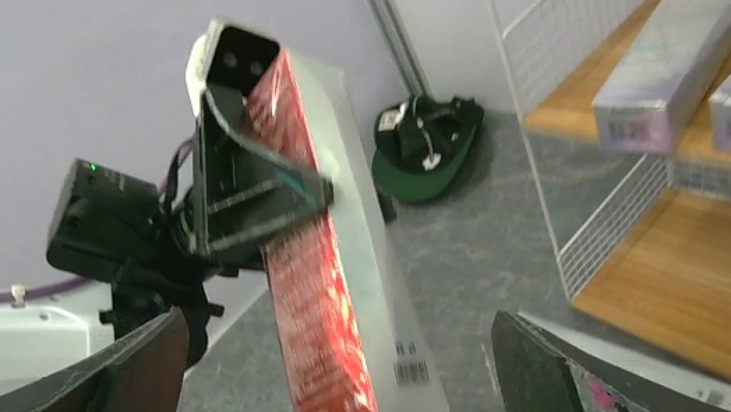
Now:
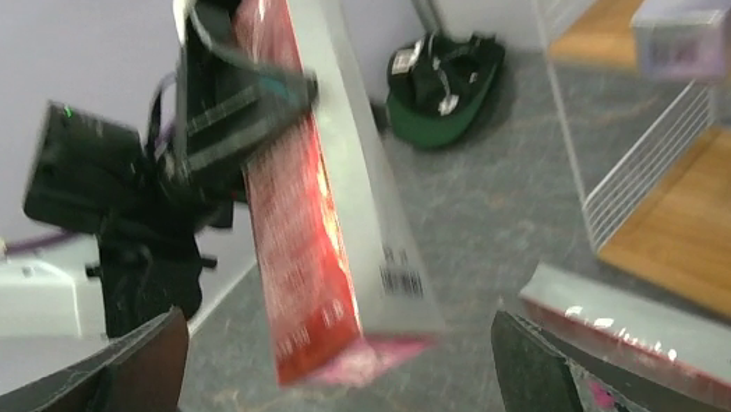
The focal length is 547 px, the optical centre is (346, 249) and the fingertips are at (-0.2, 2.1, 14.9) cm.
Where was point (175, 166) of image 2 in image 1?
[197, 242]
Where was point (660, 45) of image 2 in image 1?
[617, 124]
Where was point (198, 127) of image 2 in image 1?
[218, 208]
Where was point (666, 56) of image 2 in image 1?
[622, 133]
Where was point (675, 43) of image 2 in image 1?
[629, 124]
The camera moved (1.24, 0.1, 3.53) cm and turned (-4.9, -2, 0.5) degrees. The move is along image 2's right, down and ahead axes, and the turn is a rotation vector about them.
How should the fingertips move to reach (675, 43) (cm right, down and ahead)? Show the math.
Match in image 1: (629, 124)
Lens distortion: small
Without the rotation = (629, 124) rotated by (4.9, 2, -0.5) degrees = (660, 68)
Parallax in y = 68 - 43 = 25 px
Pixels from centre = 68 - 249 = -181 px
Depth = (focal length * move down - pixels from centre * move ahead) / parallax = (547 * 0.1 - (-181) * 3.53) / 25 = (54.7 - (-638.93)) / 25 = 693.63 / 25 = 27.7 cm
Right of the camera: about 16.9 cm
Down from the camera: about -10.6 cm
From the fingertips = (right, down, depth) - fingertips = (16.9, -10.6, 27.7) - (-0.2, 2.1, 14.9) = (17.1, -12.7, 12.8) cm
If I closed now, would that point be between the fingertips? no
